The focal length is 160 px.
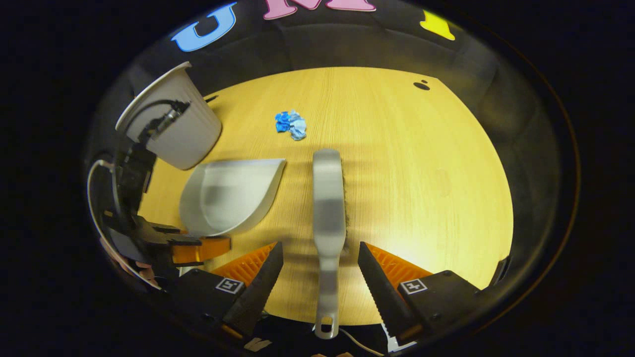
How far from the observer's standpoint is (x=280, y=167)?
24.1 cm

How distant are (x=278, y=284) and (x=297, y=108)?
0.395 m

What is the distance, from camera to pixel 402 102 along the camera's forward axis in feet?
0.987

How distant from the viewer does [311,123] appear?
11.87 inches

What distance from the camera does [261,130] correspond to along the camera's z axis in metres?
0.317

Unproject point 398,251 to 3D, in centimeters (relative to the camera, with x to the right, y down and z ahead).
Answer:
(10.9, 10.6, 17.8)

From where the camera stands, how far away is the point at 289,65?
0.437 meters

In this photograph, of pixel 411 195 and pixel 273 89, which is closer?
pixel 411 195

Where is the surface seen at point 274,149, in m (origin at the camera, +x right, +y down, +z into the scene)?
(-0.083, -0.070, 0.285)

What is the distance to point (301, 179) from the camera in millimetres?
249

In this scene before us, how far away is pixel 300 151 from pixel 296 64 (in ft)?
1.538

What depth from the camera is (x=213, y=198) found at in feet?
0.814

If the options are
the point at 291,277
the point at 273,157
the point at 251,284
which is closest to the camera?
the point at 251,284

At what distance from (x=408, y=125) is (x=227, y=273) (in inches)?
14.51

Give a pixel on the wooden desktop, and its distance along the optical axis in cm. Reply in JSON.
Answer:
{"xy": [421, 163], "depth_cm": 22.7}

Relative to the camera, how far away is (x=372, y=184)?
226mm

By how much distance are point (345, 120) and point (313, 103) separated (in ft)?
0.350

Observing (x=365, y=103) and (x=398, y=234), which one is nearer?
(x=398, y=234)
